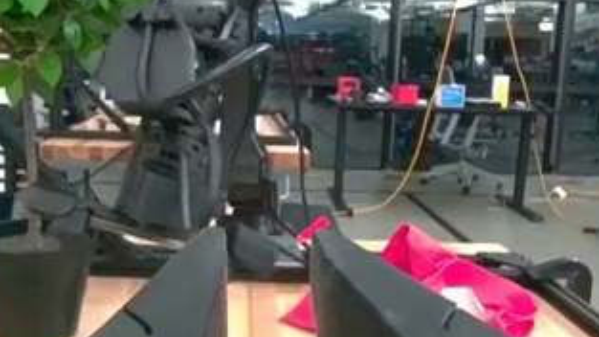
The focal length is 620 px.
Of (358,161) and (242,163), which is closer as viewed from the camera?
(242,163)

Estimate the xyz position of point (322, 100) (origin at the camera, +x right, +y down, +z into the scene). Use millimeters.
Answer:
(161, -525, 4869)

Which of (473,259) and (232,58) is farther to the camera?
(473,259)

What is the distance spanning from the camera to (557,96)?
5130mm

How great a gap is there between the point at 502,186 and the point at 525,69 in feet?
3.061

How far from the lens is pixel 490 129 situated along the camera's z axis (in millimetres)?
5054

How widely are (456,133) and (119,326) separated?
16.804ft

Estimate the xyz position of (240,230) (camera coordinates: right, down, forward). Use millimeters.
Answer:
(-74, 75, 756)

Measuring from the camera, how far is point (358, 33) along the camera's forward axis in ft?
16.445

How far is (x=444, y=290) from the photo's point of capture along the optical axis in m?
0.677

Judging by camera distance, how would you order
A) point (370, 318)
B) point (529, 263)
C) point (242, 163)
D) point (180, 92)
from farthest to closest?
point (529, 263) → point (242, 163) → point (180, 92) → point (370, 318)

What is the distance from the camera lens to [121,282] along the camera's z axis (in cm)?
72.9

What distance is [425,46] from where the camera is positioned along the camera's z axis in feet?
16.565

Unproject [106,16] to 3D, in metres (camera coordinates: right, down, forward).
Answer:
(-0.160, -0.125, 0.497)

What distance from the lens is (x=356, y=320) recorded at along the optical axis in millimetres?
89

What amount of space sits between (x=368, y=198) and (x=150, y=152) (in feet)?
14.162

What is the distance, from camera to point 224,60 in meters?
0.458

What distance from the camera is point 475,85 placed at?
15.682 feet

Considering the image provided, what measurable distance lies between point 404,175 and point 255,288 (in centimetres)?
433.9

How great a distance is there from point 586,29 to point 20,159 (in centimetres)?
516.0

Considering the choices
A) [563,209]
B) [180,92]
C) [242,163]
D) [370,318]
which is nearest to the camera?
[370,318]

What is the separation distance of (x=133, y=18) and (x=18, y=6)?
4.67 inches

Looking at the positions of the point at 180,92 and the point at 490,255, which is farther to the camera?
the point at 490,255
